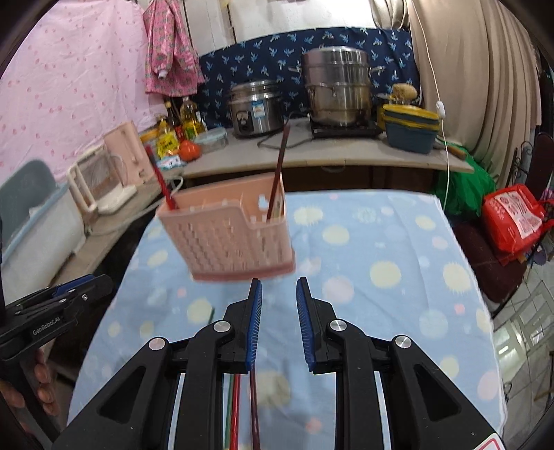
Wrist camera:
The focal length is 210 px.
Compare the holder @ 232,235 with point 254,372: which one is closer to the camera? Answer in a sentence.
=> Point 254,372 is closer.
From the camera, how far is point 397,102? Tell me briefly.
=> Maybe 68.6 centimetres.
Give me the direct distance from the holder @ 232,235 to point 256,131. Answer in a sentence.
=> The distance is about 72.2 centimetres.
